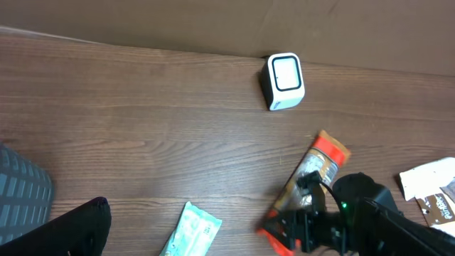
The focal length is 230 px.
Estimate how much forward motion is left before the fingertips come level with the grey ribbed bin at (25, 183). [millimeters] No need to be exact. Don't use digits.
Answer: one hundred ninety-nine millimetres
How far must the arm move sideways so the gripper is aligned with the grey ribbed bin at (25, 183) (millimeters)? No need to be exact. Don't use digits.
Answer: three hundred four millimetres to the left
